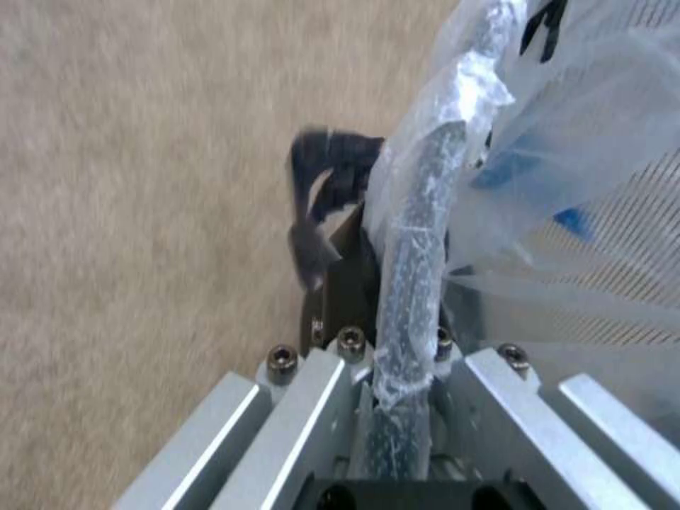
The depth of the spot at pixel x=454, y=158 is 9.6 centimeters.
The photo places the spot at pixel x=213, y=438 at a depth of 7.2 centimeters.
The spot at pixel x=25, y=48 appears at a camera distance of 35.7 centimeters.
The camera is separated from the spot at pixel x=273, y=393 by 9.2 centimeters.
